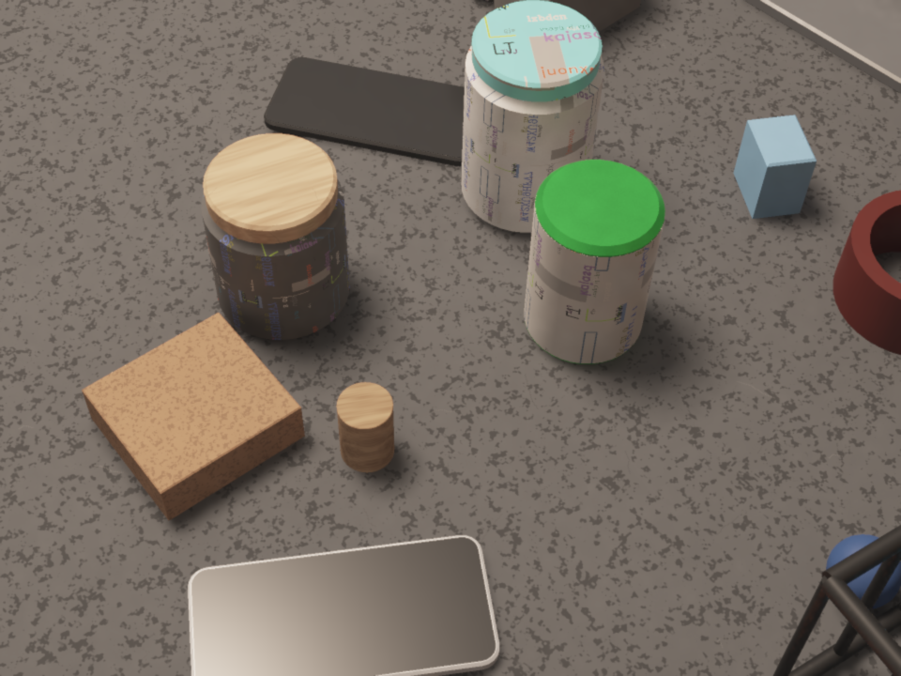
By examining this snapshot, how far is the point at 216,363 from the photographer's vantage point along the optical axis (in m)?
0.801

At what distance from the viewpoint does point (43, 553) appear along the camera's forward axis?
76.0 centimetres

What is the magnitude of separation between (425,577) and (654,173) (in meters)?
0.349

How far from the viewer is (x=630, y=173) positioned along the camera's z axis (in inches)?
31.13

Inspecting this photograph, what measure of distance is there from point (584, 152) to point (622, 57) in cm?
18.0

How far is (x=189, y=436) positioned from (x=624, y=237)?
0.878 feet

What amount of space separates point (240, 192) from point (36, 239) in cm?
19.0

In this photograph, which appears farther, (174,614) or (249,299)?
(249,299)

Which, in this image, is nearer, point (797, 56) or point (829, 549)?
point (829, 549)

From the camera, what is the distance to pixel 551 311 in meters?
0.812

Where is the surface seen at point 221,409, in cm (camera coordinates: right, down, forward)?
(-13.1, 4.1, 78.2)

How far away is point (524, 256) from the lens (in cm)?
89.6

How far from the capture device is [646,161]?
950 millimetres

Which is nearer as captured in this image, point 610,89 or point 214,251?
point 214,251

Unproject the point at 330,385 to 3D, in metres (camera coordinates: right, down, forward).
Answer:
(-0.072, 0.029, 0.832)

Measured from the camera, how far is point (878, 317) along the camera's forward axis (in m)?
0.840

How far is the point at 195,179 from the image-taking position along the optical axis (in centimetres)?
93.2
